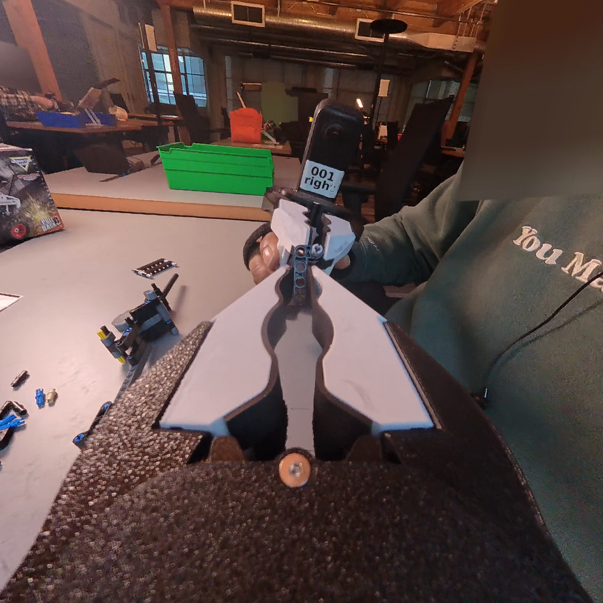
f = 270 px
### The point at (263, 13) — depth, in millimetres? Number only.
4886

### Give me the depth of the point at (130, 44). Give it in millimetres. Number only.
4155

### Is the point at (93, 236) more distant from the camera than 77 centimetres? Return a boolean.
false

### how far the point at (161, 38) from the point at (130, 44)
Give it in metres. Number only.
0.859

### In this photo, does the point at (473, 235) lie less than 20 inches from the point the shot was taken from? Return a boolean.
true

